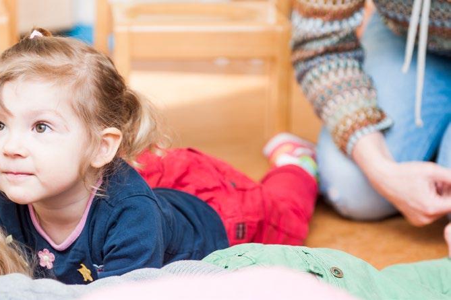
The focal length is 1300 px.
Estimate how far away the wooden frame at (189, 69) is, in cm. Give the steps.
Edge pixels: (116, 64), (290, 64)
Real size ≈ 26.7 cm
Size in the image = 290 - 116 = 174 px
Depth = focal length * real size / size in the image = 1300 * 26.7 / 174 = 199.5 cm
